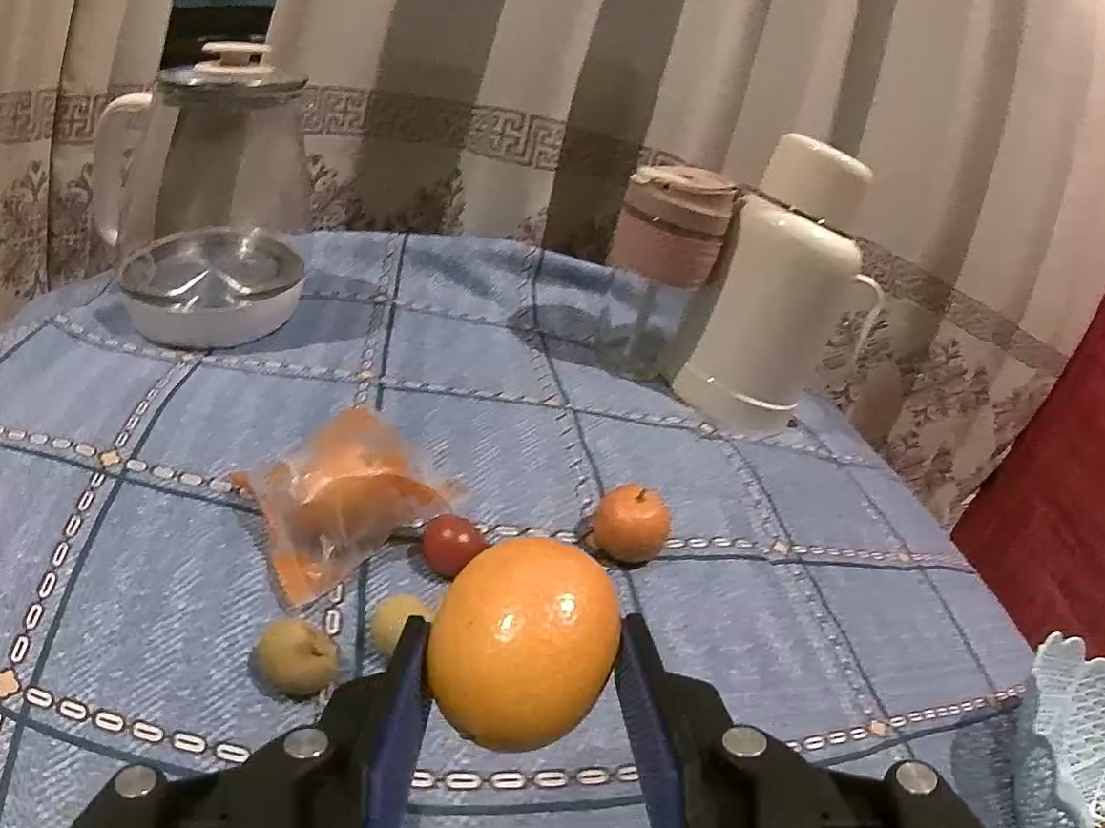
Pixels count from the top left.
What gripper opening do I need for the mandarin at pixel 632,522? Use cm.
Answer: 3.9
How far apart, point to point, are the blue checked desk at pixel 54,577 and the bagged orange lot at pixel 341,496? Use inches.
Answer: 5.3
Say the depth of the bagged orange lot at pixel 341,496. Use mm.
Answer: 232
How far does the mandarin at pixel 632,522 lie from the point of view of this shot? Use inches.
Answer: 11.2
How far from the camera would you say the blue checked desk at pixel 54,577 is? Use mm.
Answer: 184
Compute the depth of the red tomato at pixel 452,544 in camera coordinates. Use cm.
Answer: 25.3
